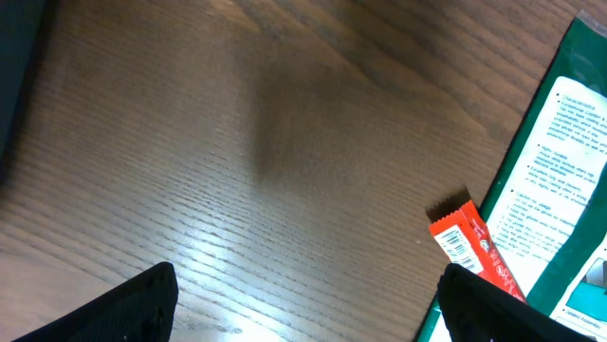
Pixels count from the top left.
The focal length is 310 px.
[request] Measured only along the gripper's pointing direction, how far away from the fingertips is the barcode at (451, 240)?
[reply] That'd be 8.3cm.
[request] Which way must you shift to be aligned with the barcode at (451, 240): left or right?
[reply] Confirmed: right.
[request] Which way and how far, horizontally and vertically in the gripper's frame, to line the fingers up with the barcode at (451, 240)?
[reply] Move 9.2cm right and 5.1cm down.
